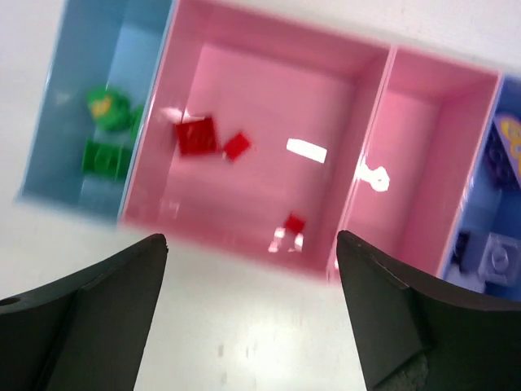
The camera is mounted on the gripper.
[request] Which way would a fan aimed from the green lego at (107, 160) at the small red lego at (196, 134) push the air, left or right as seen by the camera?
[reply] right
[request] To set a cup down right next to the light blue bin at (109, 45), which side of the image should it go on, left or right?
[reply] left
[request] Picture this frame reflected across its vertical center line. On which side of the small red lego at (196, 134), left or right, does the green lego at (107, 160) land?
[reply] right
